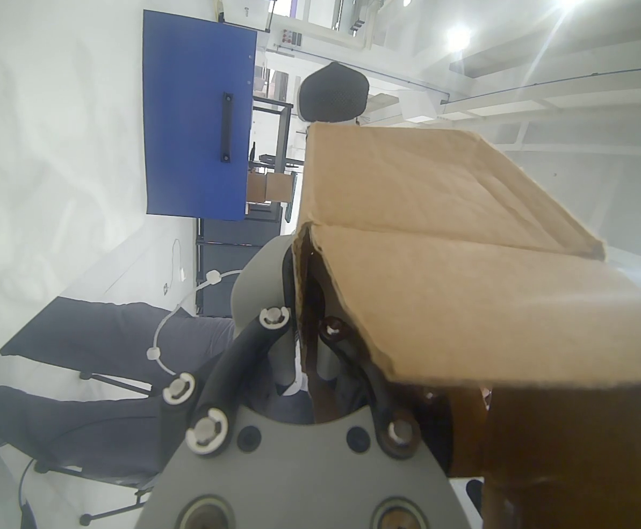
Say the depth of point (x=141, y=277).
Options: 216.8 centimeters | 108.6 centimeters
216.8 centimeters
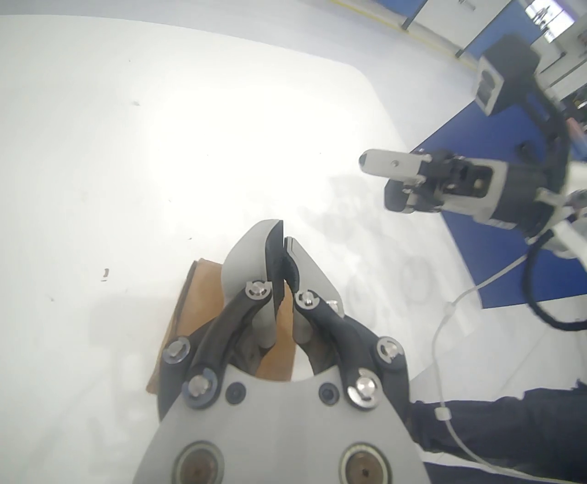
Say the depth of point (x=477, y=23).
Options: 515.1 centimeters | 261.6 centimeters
261.6 centimeters
